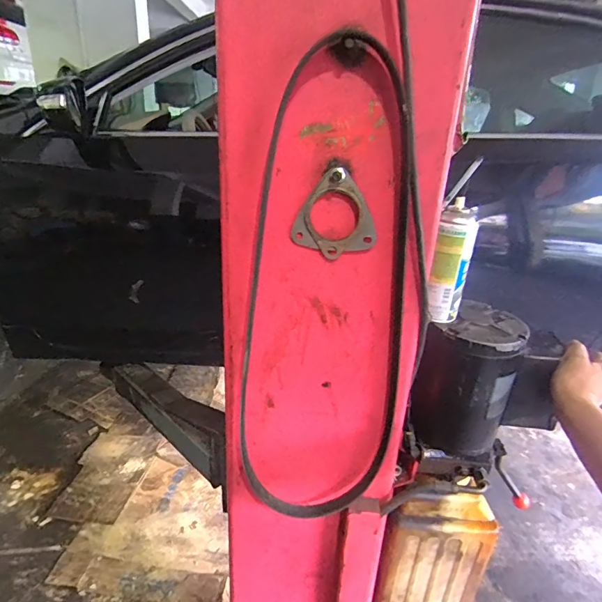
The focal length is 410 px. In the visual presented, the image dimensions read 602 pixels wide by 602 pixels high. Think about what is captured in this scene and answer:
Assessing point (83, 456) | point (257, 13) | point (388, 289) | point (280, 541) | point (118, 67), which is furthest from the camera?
point (83, 456)

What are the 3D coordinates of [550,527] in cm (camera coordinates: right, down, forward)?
(127.1, 115.7, 209.5)

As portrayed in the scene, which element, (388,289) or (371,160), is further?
(388,289)

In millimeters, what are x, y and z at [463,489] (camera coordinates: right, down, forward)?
(267, 310, 675)

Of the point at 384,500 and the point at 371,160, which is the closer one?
the point at 371,160

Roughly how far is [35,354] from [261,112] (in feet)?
4.689

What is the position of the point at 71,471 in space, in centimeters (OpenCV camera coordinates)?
(-119.4, 88.6, 213.4)

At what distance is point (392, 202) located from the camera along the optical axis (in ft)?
1.661

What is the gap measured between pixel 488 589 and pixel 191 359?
1.564m

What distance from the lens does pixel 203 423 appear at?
3.838ft

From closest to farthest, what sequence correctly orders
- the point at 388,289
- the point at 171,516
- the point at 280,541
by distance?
the point at 388,289 → the point at 280,541 → the point at 171,516

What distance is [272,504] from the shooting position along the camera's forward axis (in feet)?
2.240

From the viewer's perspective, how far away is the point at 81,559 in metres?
1.691

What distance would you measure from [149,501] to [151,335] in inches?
36.97

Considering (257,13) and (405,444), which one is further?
(405,444)

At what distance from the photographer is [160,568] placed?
1.681 meters

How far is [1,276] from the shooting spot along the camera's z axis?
1377 millimetres

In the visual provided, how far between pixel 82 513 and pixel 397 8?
88.48 inches

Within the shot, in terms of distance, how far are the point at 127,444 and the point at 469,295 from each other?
6.941 ft

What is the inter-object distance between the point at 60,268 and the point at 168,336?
0.448 meters

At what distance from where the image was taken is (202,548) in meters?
1.783

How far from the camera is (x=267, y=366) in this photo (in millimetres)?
615

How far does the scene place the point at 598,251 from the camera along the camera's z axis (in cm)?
164.6
